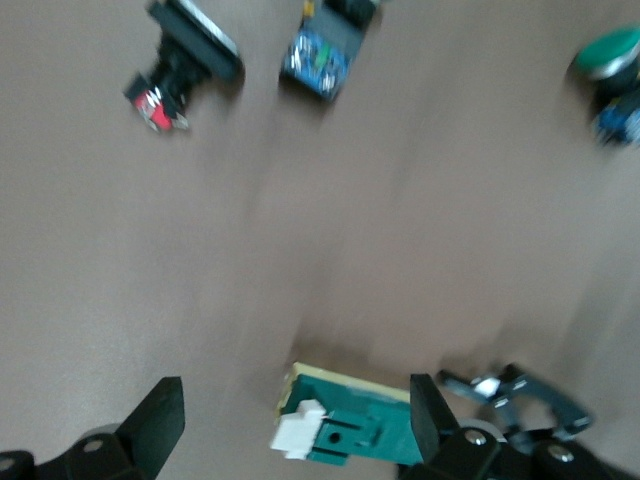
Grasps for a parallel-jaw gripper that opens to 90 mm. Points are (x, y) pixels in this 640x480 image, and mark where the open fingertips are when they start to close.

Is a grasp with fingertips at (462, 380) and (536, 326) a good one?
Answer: No

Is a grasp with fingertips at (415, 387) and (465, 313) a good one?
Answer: No

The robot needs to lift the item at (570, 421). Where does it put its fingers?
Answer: [[482, 429], [533, 356]]

